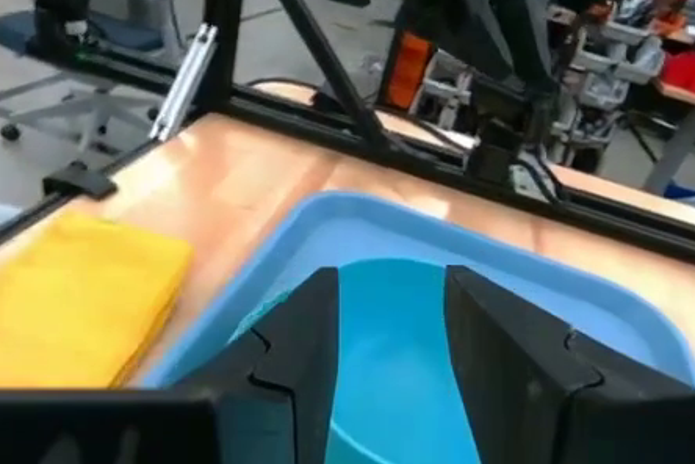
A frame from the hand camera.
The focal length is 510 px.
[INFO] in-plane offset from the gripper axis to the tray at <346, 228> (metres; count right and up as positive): (-0.005, -0.144)
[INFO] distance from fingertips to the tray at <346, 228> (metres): 0.382
